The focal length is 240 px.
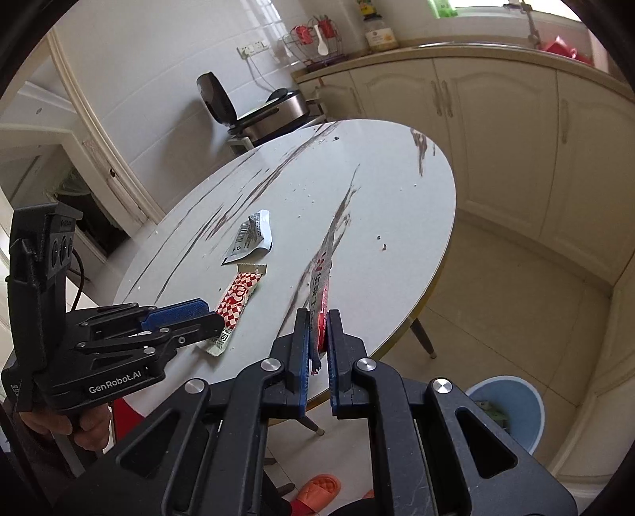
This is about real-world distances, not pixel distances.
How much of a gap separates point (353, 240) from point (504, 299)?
852 mm

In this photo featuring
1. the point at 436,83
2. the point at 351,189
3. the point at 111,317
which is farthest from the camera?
the point at 436,83

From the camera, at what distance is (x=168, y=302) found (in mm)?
242

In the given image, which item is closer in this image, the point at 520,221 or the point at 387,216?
the point at 387,216

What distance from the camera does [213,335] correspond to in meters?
0.157

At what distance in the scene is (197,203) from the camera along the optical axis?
43.2 centimetres

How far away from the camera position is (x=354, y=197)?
0.229 m

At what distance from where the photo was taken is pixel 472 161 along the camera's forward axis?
28.81 inches

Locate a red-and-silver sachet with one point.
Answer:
(320, 285)

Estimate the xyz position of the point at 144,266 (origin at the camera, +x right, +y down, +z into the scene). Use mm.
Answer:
(-296, 20, 351)

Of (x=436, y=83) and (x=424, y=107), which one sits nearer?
(x=436, y=83)

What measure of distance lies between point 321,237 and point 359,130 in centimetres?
24.3

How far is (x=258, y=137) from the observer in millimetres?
937

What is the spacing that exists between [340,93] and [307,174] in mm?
957

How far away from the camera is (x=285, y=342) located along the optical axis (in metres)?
0.094

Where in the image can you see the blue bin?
[516,404]

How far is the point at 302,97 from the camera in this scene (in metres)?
0.953

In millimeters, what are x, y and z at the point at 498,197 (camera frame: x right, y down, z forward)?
(706, -225, 730)

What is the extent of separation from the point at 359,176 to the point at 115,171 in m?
1.172
